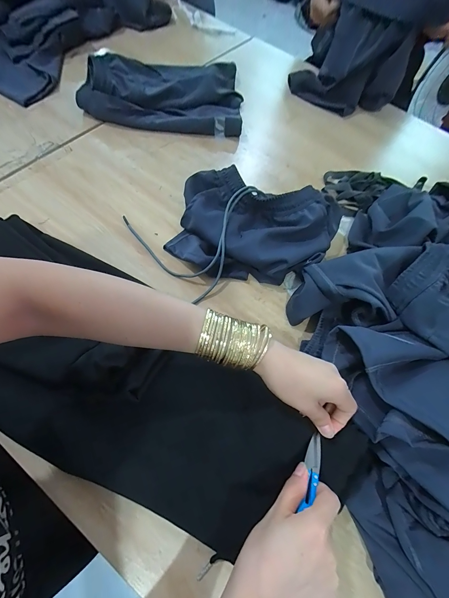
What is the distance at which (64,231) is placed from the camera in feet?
1.568

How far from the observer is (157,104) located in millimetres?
656

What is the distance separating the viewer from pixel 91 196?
52.6cm

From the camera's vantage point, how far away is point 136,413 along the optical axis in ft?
0.977

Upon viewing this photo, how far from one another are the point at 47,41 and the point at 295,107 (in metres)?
0.670

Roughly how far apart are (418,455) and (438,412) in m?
0.052

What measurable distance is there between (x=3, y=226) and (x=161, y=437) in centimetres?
41.5

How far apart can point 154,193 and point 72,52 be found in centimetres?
57.1

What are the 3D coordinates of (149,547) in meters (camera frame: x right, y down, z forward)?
(-0.092, 0.307, 0.260)

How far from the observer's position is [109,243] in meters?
0.472

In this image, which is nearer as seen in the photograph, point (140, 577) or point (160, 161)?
point (140, 577)

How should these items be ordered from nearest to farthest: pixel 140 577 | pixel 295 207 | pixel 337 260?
pixel 140 577
pixel 337 260
pixel 295 207

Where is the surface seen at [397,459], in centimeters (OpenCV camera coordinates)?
(19.1, 18.5, 28.0)

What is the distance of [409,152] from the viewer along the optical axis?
80.7 centimetres

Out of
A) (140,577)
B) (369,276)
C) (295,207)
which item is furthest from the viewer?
(295,207)

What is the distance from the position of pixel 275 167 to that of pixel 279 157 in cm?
3.2

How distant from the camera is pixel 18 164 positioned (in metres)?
0.535

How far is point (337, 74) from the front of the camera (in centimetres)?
77.1

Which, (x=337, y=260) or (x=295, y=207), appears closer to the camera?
(x=337, y=260)

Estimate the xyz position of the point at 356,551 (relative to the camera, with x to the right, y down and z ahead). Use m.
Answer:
(0.167, 0.328, 0.298)

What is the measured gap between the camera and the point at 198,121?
0.640m

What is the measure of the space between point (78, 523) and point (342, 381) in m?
0.356
